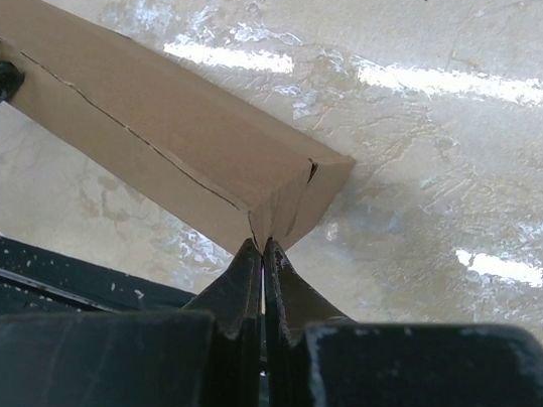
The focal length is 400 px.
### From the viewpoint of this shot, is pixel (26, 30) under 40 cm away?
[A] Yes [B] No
A

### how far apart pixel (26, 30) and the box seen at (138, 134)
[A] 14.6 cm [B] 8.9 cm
B

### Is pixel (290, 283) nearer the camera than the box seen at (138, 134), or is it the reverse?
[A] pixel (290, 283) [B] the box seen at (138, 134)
A

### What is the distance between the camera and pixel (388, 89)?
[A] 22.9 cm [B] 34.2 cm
A

